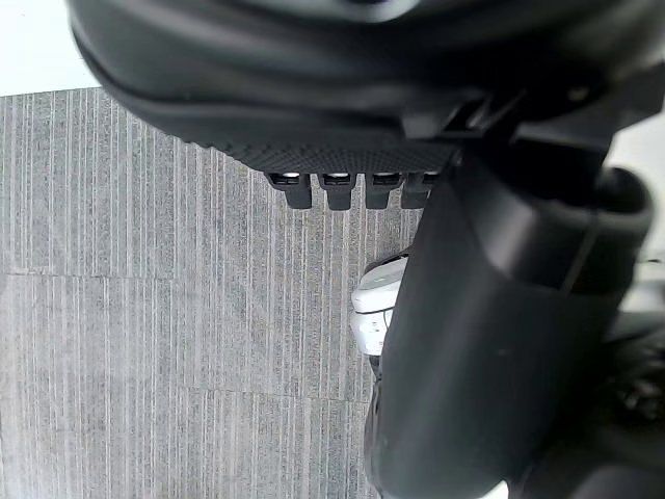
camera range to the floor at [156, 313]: 26 inches
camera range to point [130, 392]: 27 inches
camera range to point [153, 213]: 26 inches
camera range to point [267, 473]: 26 inches
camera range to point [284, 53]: 2 inches
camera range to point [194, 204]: 26 inches
